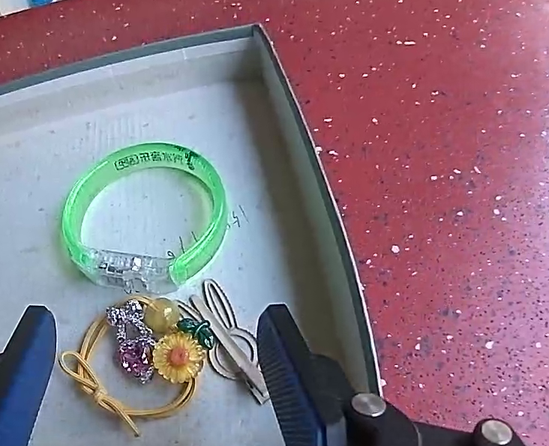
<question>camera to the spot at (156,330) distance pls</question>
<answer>The camera is 169 mm from the spot at (156,330).</answer>
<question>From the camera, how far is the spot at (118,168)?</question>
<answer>I'd say 215 mm.</answer>
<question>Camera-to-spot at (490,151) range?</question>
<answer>It's 228 mm away.</answer>
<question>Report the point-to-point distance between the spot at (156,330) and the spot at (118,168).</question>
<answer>Roughly 88 mm in a straight line.</answer>
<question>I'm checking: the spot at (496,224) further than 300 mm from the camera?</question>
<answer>no</answer>
